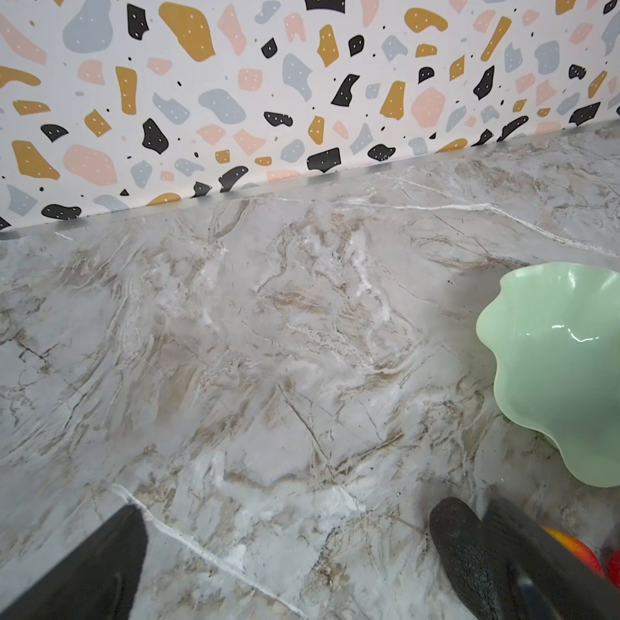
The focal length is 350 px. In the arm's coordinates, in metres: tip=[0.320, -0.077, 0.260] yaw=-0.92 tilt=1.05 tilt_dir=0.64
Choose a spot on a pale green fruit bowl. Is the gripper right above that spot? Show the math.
Pale green fruit bowl: pixel (610, 377)
Spot straight below the gripper: (307, 553)
Gap right in the image ≈ 0.330 m
Gap up in the image ≈ 0.147 m
Image right, in the arm's axes = (cos(yaw), sin(yaw)) = (cos(-0.92), sin(-0.92)) = (0.606, -0.796)
Image up, in the arm's axes = (-sin(yaw), cos(yaw)) = (0.796, 0.606)
Move = gap right × image right + gap up × image up = 0.330 × (0.606, -0.796) + 0.147 × (0.796, 0.606) = (0.317, -0.174) m
Goal = tip + move = (0.320, -0.077) + (0.317, -0.174) = (0.637, -0.251) m
Length of the move = √(0.317² + (-0.174)²) = 0.362 m
Lined up (within 0.02 m)? 0.362 ≥ 0.02, so no
